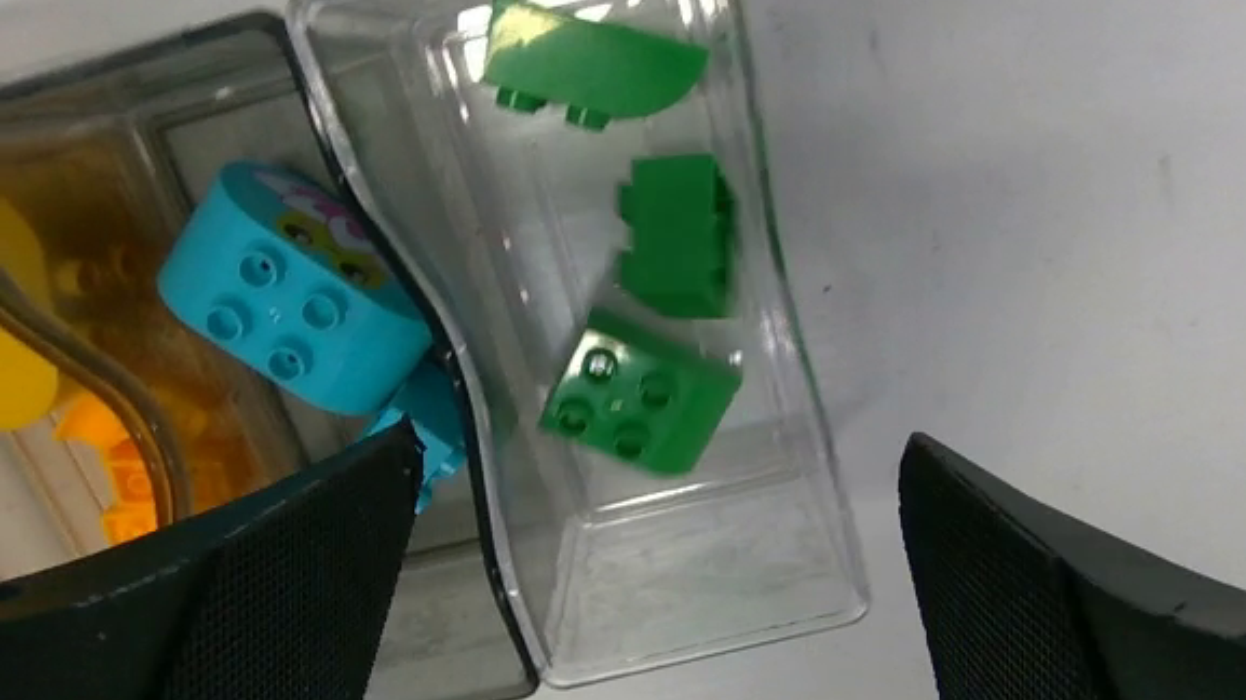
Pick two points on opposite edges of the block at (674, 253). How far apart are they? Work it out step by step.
Actual size ≈ 4.2 cm
Edge pixels: (671, 316), (680, 154)
Size in the image = sqrt((680 - 671)^2 + (316 - 154)^2) = 162 px
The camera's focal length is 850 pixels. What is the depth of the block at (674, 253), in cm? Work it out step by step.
Distance = focal length * actual size / size in the image = 850 * 4.2 / 162 = 22.0 cm
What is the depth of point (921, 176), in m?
0.225
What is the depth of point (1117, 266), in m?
0.234
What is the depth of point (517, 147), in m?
0.222
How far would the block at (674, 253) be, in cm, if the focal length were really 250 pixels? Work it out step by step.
Distance = focal length * actual size / size in the image = 250 * 4.2 / 162 = 6.5 cm
